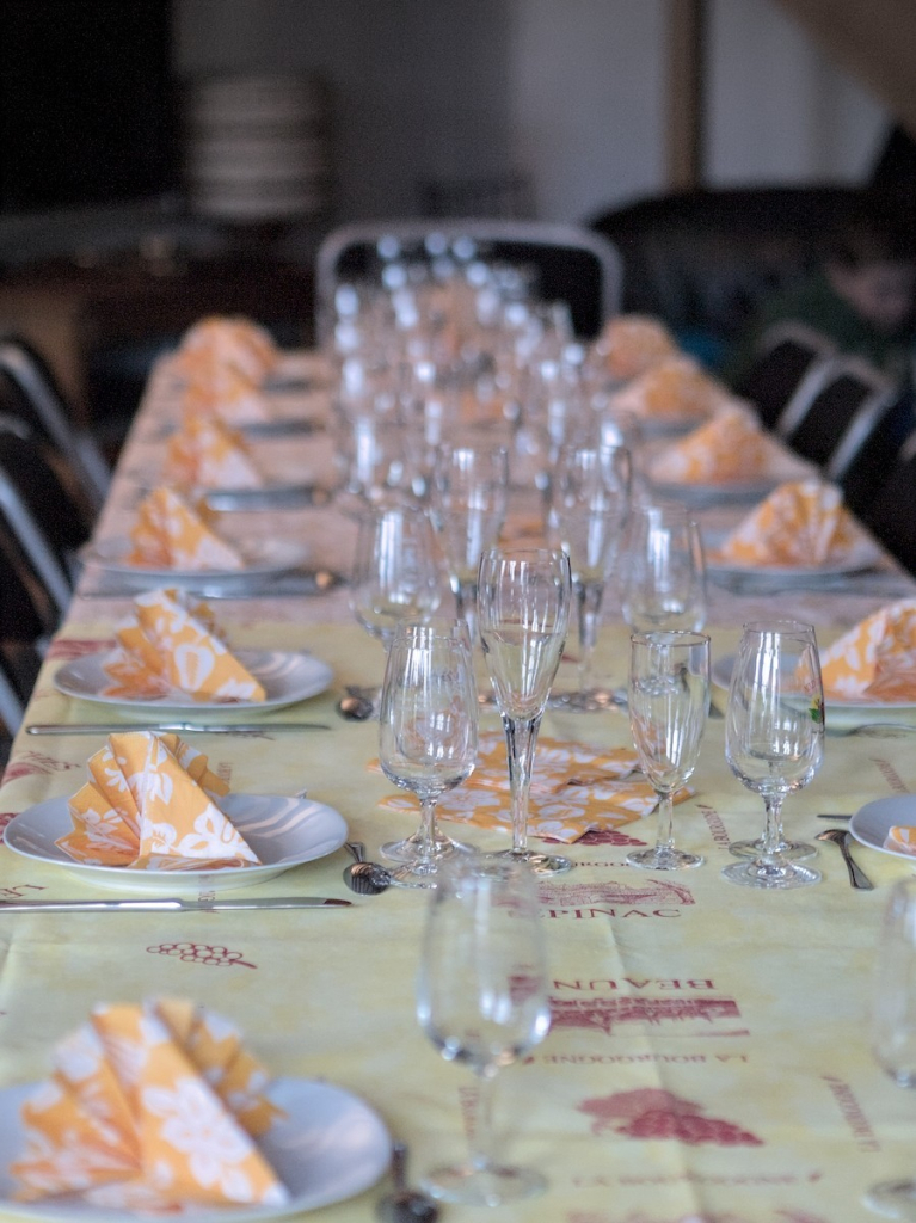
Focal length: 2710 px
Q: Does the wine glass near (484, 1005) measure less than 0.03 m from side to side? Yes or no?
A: No.
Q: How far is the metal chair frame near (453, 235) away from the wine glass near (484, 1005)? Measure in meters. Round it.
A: 3.8 m.
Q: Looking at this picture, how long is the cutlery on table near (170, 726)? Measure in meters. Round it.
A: 0.2 m.
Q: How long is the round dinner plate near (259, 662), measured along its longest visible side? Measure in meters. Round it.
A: 0.2 m.
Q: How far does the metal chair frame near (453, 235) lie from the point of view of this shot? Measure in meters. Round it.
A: 5.0 m.
